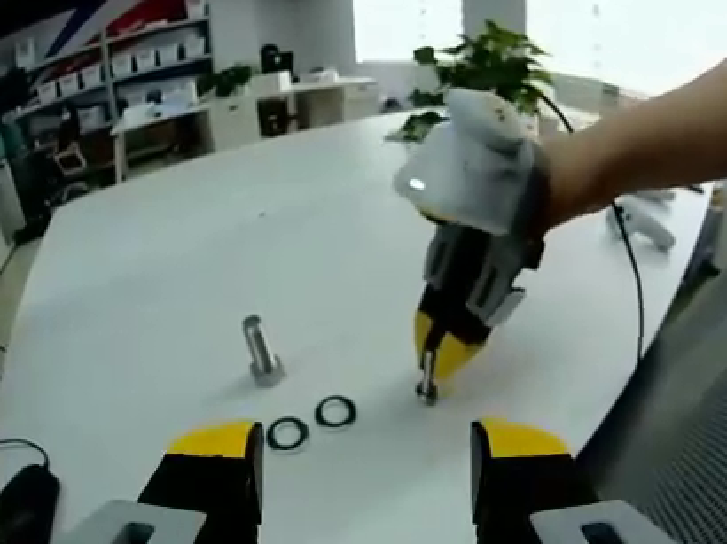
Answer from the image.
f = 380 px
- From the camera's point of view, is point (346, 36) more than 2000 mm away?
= Yep
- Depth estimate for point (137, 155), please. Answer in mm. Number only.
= 3883
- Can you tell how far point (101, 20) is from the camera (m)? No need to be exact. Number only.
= 3.33
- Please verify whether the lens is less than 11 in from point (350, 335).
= Nope
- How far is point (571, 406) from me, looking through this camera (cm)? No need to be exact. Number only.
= 28
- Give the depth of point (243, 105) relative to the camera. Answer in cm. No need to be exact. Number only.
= 270
